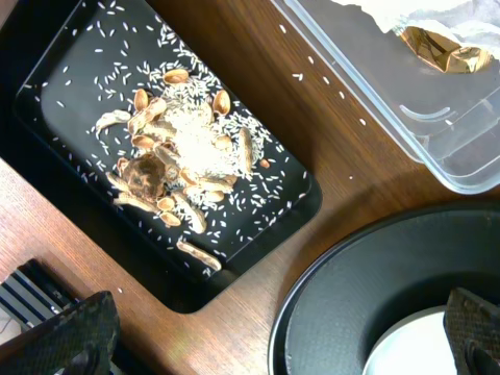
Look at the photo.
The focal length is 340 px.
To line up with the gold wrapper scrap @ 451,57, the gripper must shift right.
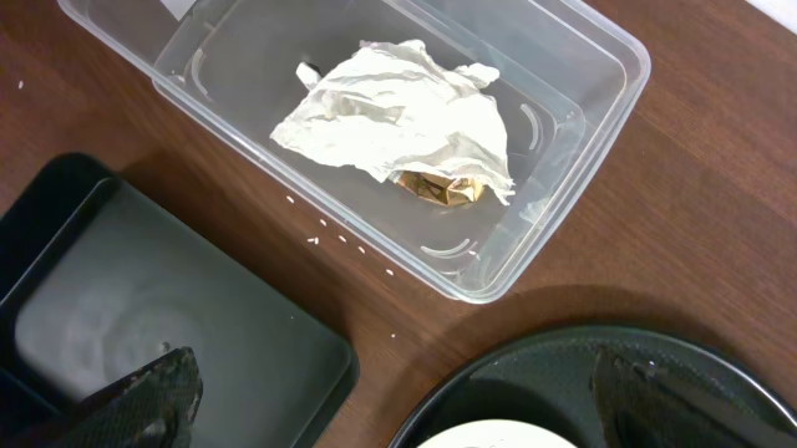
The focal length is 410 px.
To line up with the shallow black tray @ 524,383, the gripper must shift right.
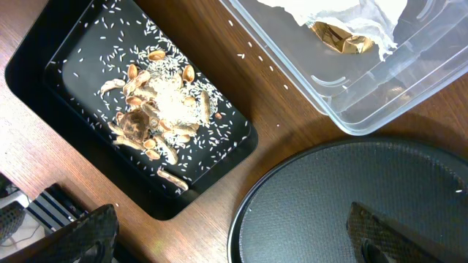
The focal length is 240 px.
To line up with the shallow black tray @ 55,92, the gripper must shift left.
